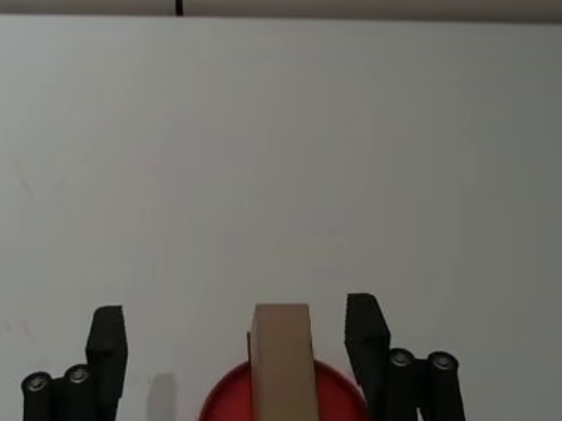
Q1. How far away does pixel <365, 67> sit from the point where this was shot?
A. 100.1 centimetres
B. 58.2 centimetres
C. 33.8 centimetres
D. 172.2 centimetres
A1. C

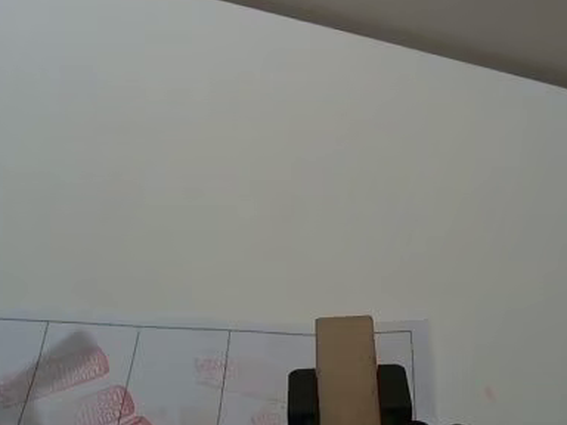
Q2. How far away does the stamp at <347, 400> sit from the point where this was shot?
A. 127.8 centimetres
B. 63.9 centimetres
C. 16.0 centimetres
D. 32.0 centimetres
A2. C

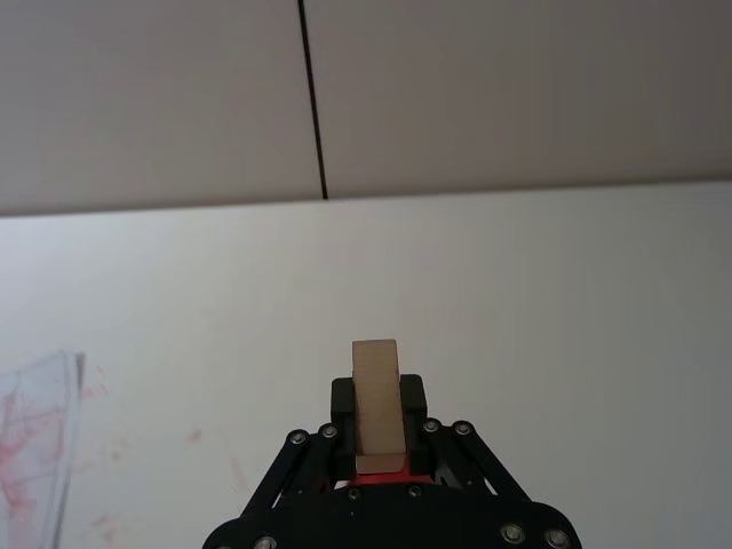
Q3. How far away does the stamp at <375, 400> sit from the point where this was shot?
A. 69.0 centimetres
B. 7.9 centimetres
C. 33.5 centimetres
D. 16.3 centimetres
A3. D

